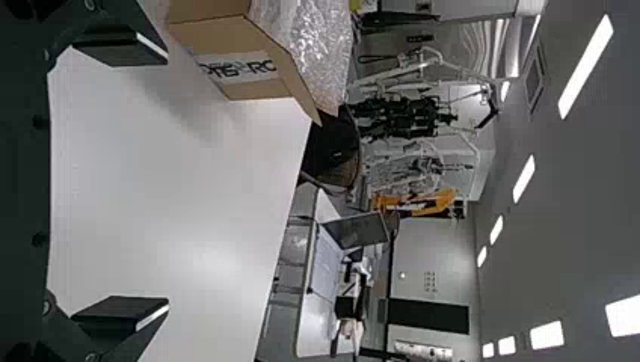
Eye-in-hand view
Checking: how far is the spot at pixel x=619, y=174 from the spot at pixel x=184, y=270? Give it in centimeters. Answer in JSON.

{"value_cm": 372.8}

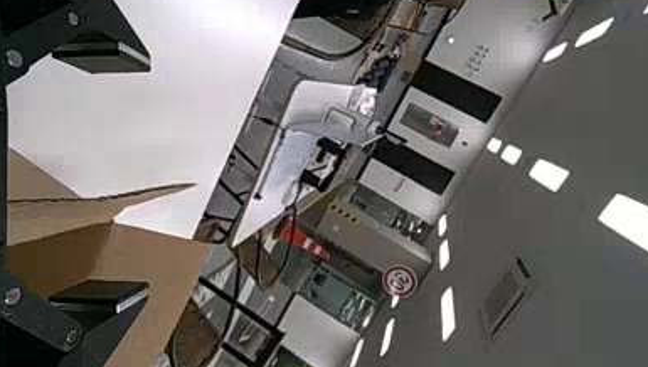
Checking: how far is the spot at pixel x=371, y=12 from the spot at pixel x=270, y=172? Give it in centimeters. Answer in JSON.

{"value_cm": 57.3}

